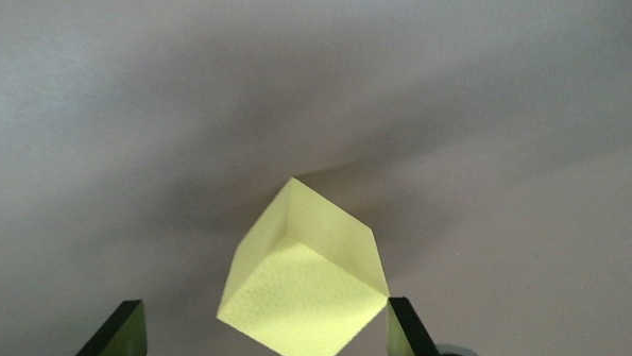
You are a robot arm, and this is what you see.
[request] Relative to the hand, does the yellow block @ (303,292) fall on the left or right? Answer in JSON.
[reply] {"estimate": "right"}
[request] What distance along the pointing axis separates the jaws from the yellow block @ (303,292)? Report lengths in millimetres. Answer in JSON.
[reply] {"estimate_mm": 26}
